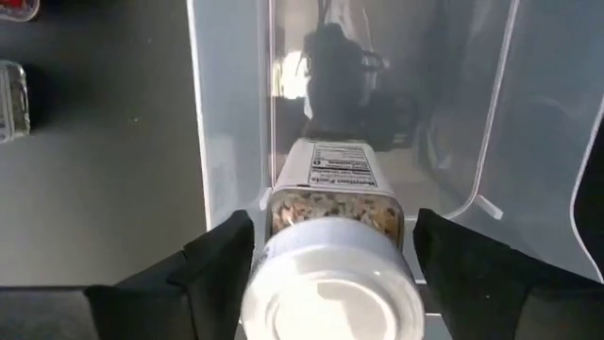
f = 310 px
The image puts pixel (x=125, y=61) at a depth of 16.7 centimetres.
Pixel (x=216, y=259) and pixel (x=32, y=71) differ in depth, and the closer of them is pixel (x=216, y=259).
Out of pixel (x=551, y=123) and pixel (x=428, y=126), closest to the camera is pixel (x=551, y=123).
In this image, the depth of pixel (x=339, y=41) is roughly 15.9 centimetres.
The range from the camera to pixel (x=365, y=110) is 16.9 centimetres.
